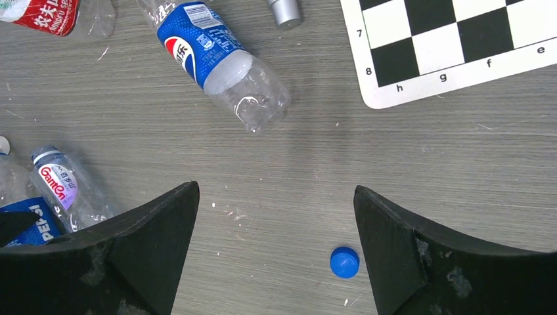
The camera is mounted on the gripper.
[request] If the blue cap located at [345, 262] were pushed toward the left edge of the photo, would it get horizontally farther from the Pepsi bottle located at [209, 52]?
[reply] no
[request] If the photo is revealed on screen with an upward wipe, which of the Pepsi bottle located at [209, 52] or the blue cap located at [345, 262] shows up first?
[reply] the blue cap
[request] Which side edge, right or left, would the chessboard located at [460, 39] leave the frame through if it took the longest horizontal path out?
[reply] left
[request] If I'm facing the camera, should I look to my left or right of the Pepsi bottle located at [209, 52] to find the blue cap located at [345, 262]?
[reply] left
